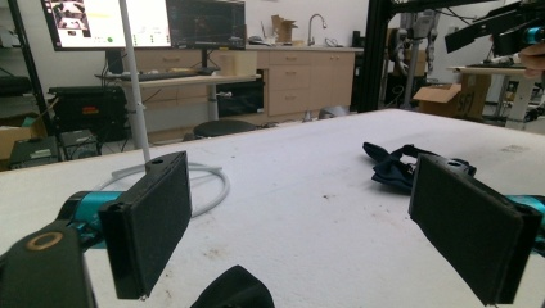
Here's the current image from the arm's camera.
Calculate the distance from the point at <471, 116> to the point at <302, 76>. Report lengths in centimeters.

Approximately 169.7 centimeters.

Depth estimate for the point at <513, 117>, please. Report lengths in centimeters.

Approximately 174.2 centimeters.

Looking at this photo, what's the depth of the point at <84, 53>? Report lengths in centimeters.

Approximately 246.1 centimeters.

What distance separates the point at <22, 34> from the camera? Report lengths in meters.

Approximately 1.969 meters.

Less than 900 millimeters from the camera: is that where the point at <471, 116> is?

No.

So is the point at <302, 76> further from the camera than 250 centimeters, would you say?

Yes.

